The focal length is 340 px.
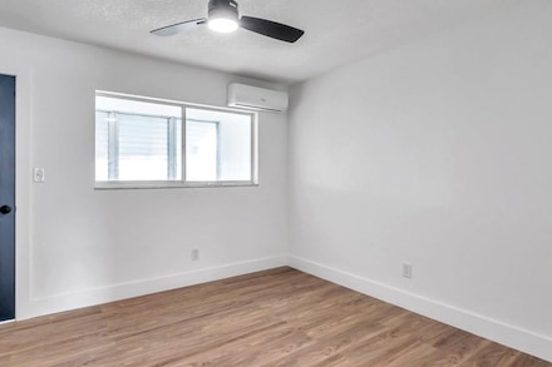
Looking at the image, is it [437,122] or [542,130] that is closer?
[542,130]

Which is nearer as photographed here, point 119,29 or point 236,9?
point 236,9

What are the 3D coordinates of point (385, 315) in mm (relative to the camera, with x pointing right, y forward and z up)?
(951, 3054, -1148)

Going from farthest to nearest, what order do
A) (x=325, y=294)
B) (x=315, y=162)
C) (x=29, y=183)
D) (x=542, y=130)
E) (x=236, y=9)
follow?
(x=315, y=162) → (x=325, y=294) → (x=29, y=183) → (x=542, y=130) → (x=236, y=9)

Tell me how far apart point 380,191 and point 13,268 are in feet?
11.0

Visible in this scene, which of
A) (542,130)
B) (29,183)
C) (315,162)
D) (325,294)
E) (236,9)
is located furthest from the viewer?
(315,162)

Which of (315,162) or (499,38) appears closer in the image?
(499,38)

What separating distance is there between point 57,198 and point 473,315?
3598mm

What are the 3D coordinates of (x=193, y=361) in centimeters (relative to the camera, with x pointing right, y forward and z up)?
(-55, 224, -117)

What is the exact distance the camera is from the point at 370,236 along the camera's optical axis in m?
3.53

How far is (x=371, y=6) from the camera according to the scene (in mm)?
2436

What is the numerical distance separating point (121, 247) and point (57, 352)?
1.10 metres

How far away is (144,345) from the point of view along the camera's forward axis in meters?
2.43

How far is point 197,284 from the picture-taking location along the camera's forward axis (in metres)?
3.71

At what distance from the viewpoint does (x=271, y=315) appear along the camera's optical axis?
299 cm

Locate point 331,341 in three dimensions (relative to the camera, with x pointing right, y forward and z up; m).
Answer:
(0.40, 2.57, -1.16)

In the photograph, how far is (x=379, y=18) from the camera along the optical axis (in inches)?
103

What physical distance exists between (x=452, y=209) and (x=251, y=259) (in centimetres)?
233

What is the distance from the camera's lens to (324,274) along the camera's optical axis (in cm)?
401

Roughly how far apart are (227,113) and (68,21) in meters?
1.97

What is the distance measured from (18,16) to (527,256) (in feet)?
13.5

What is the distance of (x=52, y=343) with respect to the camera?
2415mm

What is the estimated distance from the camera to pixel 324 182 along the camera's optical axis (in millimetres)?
4026
